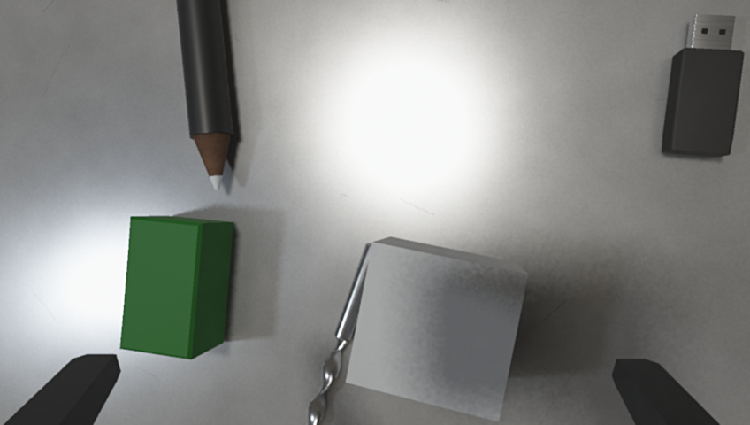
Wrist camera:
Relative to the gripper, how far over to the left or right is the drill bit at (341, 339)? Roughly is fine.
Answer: 1 cm to the left.
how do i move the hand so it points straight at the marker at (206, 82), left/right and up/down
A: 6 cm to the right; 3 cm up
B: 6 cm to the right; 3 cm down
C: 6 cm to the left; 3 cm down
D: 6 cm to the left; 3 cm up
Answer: D
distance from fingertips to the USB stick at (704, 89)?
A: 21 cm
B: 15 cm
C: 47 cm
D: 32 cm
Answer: B
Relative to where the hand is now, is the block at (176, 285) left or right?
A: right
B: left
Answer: B
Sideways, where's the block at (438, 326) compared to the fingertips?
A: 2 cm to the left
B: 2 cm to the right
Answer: B
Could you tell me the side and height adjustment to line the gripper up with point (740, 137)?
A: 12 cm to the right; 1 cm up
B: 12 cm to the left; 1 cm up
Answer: A
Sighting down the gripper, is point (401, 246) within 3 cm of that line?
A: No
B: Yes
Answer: B
